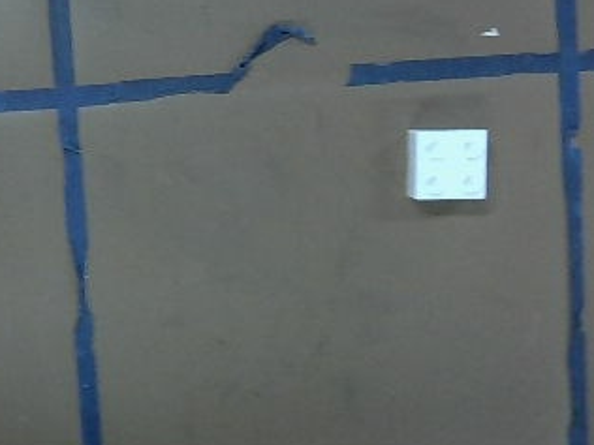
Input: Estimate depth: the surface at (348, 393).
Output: ~43.6 centimeters
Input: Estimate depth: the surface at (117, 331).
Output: ~42.3 centimeters
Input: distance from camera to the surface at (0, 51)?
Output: ~40.2 centimeters
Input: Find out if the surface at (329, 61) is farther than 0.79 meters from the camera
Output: nope
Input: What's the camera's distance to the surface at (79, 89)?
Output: ~40.7 centimeters
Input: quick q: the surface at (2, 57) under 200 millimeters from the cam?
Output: nope
